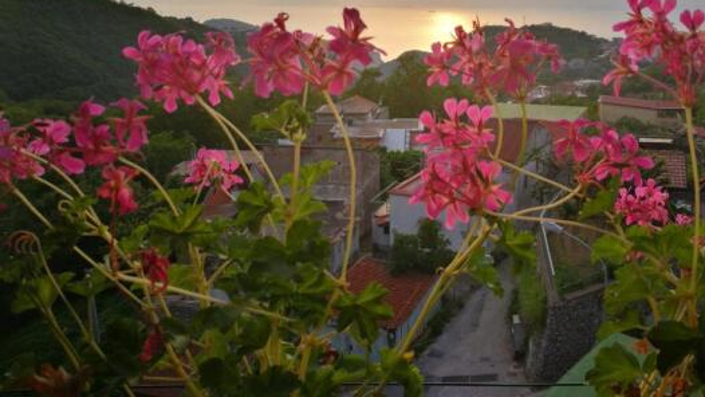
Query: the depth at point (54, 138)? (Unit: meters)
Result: ~0.789 m.
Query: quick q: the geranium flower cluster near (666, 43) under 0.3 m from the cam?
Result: No.
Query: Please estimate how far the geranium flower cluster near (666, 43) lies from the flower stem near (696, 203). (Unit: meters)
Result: ~0.126 m.
